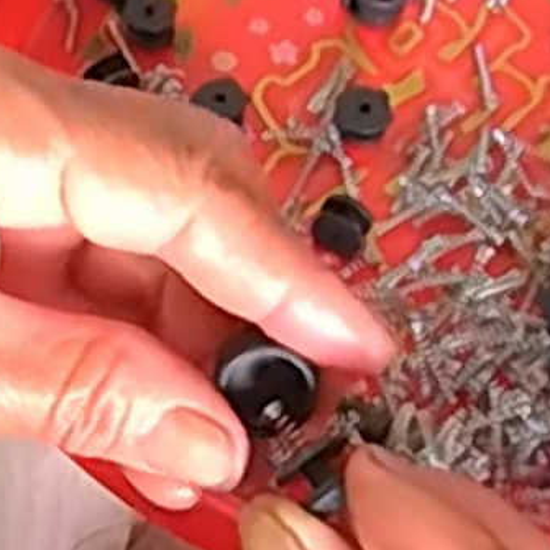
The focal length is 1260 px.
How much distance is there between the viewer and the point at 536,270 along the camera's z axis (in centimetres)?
30.5

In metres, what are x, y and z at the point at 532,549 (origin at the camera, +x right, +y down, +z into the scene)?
(0.040, 0.042, 0.201)

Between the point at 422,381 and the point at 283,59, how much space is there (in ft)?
0.321

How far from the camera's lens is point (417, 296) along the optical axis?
296mm

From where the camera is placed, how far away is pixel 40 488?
530 mm

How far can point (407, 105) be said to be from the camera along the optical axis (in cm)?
32.5

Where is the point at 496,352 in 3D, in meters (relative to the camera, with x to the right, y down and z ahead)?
(0.049, 0.017, 0.286)

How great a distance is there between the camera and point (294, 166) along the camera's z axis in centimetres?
31.5

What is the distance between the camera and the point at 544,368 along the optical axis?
0.284m

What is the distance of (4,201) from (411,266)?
5.28 inches

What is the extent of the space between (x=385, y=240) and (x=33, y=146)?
14.0 cm

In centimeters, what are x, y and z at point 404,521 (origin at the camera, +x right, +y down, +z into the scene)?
(1.8, 3.5, 18.4)

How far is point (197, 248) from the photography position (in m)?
0.191

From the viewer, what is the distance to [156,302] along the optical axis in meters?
0.223

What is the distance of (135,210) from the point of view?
187 mm
